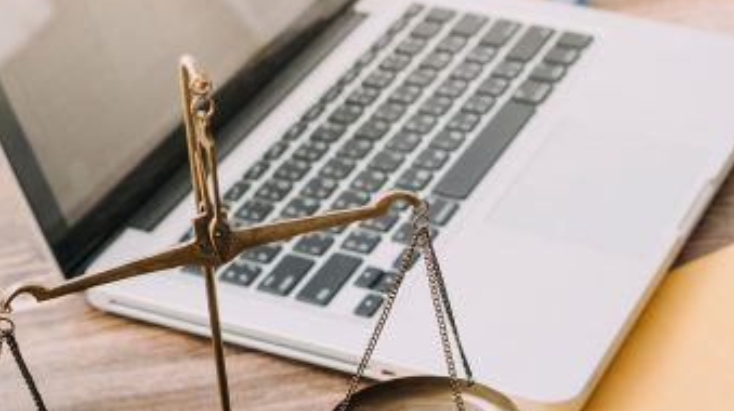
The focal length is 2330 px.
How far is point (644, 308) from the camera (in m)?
1.16
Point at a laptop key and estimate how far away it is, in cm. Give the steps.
Location: (483, 150)
Endpoints: (444, 195), (527, 104)
Apparent span = sqrt((527 - 444)^2 + (195 - 104)^2) = 123 px
Real span ≈ 6.5 cm
Depth = focal length * real span / apparent span = 2330 * 6.5 / 123 = 123.1 cm
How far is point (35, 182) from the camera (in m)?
1.12
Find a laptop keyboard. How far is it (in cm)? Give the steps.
Location: (392, 143)
Endpoints: (237, 286), (544, 27)
Apparent span = sqrt((544 - 237)^2 + (286 - 27)^2) = 402 px
Real span ≈ 21.6 cm
Depth = focal length * real span / apparent span = 2330 * 21.6 / 402 = 125.2 cm
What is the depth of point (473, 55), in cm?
133.1
